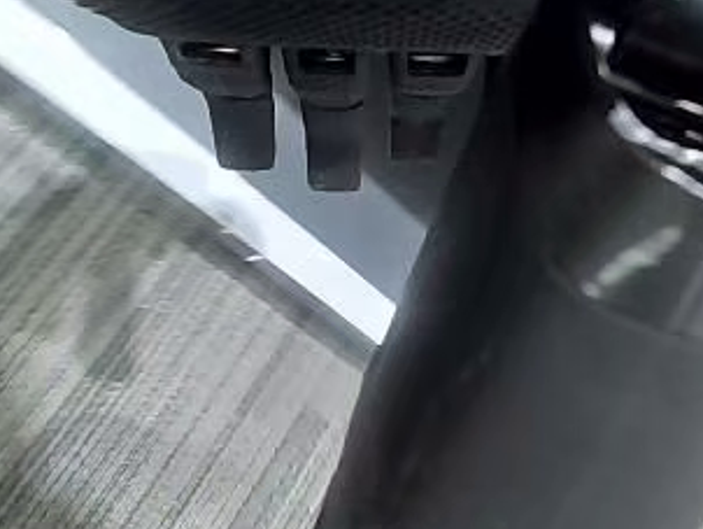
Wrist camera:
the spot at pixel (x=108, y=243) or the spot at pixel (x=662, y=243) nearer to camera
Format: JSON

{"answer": "spot at pixel (x=662, y=243)"}

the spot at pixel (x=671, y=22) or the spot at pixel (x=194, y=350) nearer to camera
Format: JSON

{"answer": "spot at pixel (x=671, y=22)"}

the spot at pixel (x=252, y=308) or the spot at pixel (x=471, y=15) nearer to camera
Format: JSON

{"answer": "spot at pixel (x=471, y=15)"}

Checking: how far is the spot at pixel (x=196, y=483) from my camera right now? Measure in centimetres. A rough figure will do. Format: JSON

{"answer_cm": 62}

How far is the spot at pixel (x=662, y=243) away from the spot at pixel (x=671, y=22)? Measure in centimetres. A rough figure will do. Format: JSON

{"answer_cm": 2}

